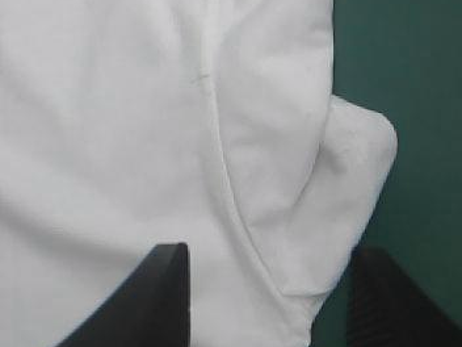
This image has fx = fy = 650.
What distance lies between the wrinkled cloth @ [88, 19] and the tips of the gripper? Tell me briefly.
243 millimeters.
